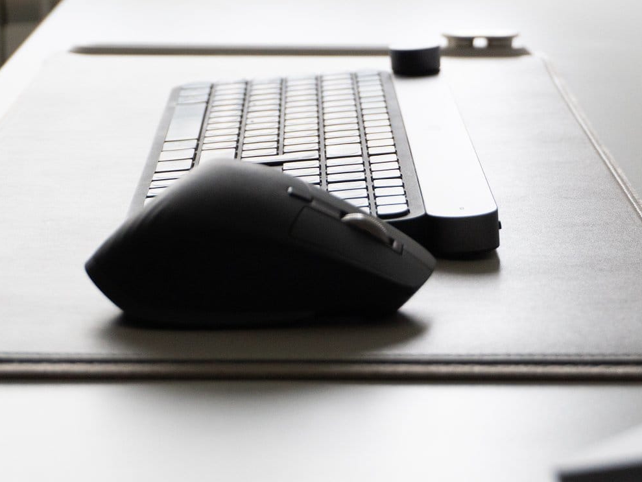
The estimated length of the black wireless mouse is 5.0 in.
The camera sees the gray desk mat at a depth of 28.7 in.
